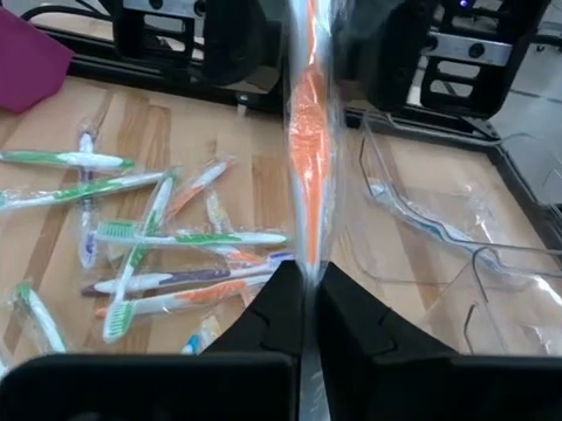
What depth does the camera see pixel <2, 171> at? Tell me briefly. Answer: I'd say 352 mm.
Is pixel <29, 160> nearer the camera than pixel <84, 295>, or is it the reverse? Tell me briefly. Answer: Pixel <84, 295> is nearer.
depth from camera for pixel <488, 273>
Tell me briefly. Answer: I'd say 449 mm.
